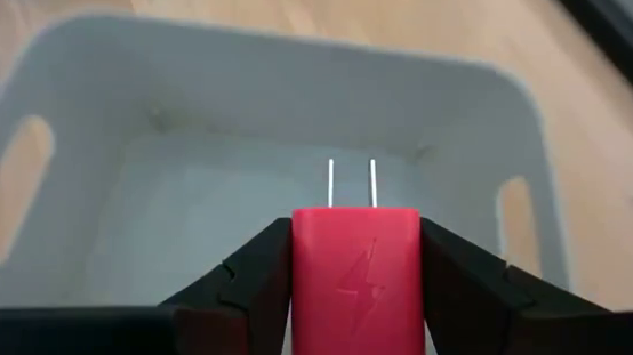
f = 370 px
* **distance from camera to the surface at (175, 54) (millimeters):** 155
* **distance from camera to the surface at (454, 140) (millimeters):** 185
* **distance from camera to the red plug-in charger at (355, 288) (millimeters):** 86
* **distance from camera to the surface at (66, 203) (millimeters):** 171
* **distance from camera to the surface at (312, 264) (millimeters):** 87
